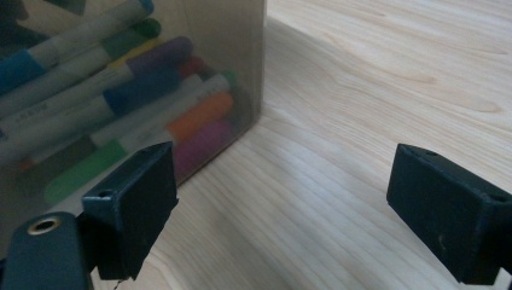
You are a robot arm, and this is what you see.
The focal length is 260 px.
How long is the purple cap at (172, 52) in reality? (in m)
0.029 metres
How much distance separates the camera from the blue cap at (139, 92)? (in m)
0.112 metres
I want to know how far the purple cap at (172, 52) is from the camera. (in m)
0.113 metres
